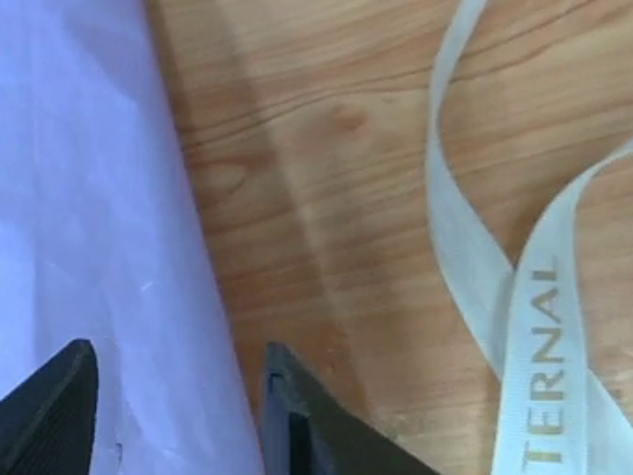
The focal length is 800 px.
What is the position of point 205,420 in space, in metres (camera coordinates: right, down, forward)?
(-0.026, 0.042, 0.179)

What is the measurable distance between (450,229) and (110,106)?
0.094 meters

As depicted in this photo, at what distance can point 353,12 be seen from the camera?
0.730 ft

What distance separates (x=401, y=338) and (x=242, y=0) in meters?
0.105

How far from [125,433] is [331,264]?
7.5cm

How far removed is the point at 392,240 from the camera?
0.220 m

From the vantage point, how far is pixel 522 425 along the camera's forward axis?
0.213 meters

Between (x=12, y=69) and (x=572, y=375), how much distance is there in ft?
0.519

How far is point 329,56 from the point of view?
0.733 ft

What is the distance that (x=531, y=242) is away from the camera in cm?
21.3

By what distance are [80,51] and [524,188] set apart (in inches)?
4.59

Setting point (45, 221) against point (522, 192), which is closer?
point (45, 221)

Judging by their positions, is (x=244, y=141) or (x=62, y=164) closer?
(x=62, y=164)

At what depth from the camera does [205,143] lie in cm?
23.0

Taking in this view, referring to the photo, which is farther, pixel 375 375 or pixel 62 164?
pixel 375 375

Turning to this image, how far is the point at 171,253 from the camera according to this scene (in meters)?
0.180

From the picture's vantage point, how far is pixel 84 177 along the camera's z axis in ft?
0.599

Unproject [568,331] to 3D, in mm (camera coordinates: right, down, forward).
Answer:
(63, 24, 211)

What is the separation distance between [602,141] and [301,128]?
7.7cm

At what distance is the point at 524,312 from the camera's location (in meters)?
0.214

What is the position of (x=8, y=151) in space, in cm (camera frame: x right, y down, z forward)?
(-7.3, -2.1, 18.2)
